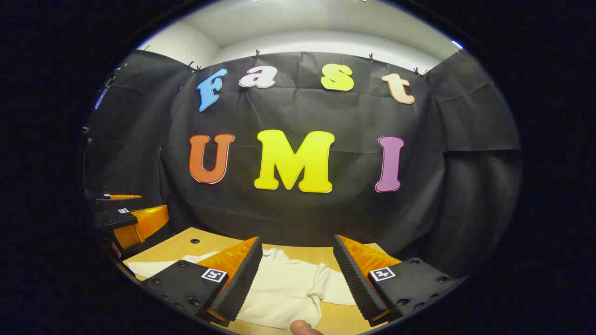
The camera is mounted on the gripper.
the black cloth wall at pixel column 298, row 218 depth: 68.8 cm
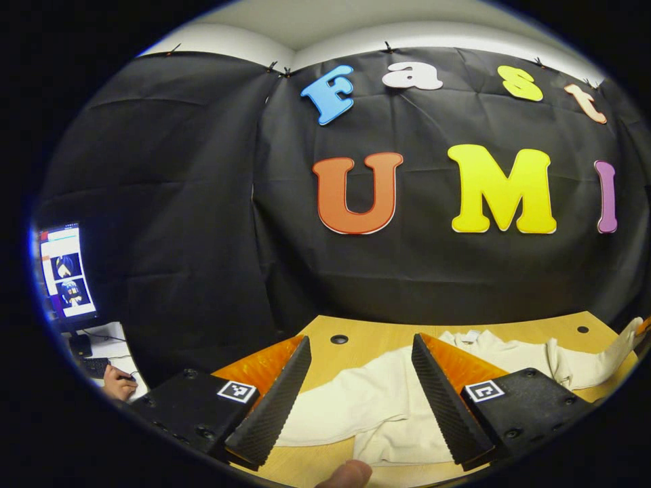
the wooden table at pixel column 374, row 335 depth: 59.9 cm
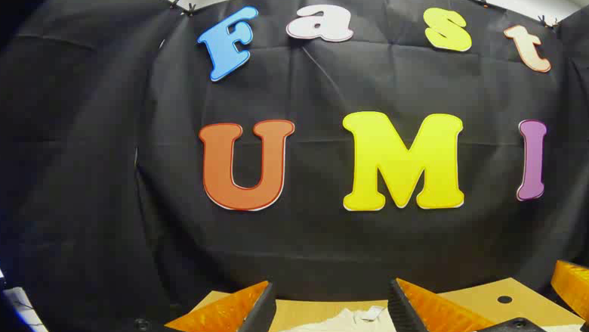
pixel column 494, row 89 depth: 59.1 cm
